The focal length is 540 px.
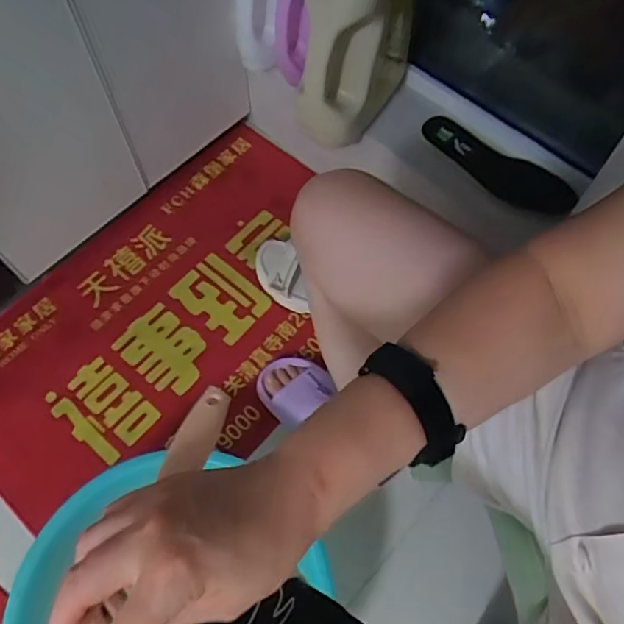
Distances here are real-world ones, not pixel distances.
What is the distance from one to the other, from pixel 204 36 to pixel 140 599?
35.17 inches

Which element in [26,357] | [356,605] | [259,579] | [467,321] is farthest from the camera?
[26,357]

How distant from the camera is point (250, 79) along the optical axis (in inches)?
39.15

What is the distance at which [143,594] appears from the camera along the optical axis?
250 millimetres

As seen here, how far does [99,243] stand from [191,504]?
2.758 feet

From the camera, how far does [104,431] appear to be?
0.862 metres

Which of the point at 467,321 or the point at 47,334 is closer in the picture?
the point at 467,321

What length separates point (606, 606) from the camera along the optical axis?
35.4 centimetres

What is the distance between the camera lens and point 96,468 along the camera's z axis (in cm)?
83.5

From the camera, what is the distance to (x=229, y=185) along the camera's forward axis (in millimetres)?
1081

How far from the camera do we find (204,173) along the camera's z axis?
1.087 metres

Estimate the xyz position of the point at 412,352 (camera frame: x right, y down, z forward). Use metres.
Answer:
(0.061, 0.024, 0.327)

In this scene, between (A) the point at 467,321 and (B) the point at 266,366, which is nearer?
(A) the point at 467,321

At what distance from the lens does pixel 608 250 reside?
0.297 metres

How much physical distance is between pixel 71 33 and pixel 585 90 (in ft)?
3.083

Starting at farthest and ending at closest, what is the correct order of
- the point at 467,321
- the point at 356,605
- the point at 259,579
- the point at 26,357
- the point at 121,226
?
the point at 121,226 > the point at 26,357 > the point at 356,605 > the point at 467,321 > the point at 259,579

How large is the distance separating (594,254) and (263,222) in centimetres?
81.5

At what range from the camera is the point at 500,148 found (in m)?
0.916

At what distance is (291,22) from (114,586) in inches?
29.66

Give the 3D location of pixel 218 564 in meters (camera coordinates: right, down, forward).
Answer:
(-0.045, 0.122, 0.260)

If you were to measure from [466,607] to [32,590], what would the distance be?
621mm

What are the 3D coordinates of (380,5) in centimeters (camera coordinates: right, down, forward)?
(10.9, -48.4, 84.8)

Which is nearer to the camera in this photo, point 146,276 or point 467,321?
point 467,321
